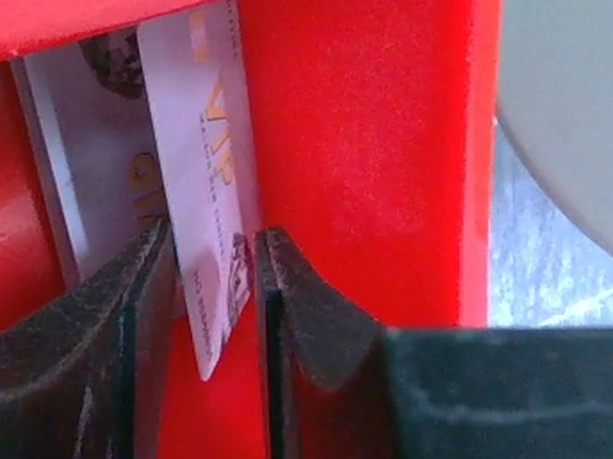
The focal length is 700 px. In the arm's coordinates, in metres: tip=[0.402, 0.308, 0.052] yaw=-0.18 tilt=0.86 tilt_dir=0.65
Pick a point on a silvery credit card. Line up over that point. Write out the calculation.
Silvery credit card: at (189, 47)
Going straight down, the gripper lands at: (203, 216)
Gap right in the picture ≈ -0.002 m
Gap up in the picture ≈ 0.037 m
Picture right, in the arm's axes = (cos(yaw), sin(yaw)) = (cos(-0.18), sin(-0.18)) = (0.984, -0.179)
Picture up, in the arm's axes = (-sin(yaw), cos(yaw)) = (0.179, 0.984)
Move = gap right × picture right + gap up × picture up = -0.002 × (0.984, -0.179) + 0.037 × (0.179, 0.984) = (0.005, 0.037) m
Target = tip + move = (0.402, 0.308) + (0.005, 0.037) = (0.407, 0.345) m
Length of the move = √(0.005² + 0.037²) = 0.037 m
Lined up before moving (within 0.02 m)? 0.037 ≥ 0.02, so no
